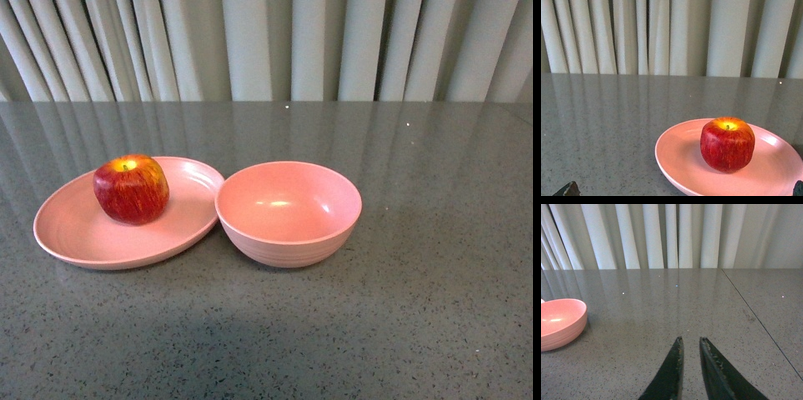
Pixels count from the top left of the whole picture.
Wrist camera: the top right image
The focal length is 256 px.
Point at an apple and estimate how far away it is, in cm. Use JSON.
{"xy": [728, 144], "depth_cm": 31.0}
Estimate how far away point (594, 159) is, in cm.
37.6
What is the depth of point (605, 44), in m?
0.687
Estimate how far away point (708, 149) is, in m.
0.327
